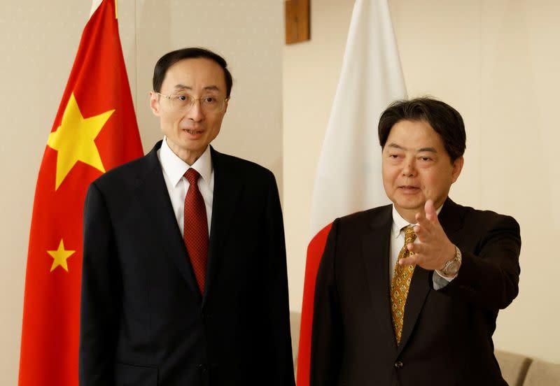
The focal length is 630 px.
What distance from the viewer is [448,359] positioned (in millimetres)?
1740

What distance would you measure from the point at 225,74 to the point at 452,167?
76 centimetres

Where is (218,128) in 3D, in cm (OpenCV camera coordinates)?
(-19, -20, 197)

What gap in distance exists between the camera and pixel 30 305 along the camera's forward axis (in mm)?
2535

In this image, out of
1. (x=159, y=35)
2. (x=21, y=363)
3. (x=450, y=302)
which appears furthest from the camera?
(x=159, y=35)

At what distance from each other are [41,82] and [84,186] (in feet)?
1.90

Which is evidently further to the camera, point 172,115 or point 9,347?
point 9,347

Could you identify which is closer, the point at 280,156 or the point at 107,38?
the point at 107,38

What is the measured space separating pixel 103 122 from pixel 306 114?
7.56 ft

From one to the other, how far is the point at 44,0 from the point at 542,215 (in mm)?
2666

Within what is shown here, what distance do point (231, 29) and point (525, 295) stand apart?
2.09m

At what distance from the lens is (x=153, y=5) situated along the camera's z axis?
2998 millimetres

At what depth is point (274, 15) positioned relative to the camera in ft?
10.3

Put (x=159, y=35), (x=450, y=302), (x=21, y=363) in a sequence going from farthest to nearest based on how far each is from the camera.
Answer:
(x=159, y=35) → (x=21, y=363) → (x=450, y=302)

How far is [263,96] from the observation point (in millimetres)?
3143

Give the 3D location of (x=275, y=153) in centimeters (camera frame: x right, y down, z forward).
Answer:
(-2, -20, 318)

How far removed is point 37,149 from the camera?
2822 millimetres

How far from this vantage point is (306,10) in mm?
4637

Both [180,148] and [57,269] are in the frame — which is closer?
[180,148]

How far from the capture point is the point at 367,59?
2.70 m

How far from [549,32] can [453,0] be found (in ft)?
2.19

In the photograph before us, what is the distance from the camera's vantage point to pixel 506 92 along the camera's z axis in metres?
3.44

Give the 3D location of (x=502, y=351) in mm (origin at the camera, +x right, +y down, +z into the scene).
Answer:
(1177, 840, 3344)
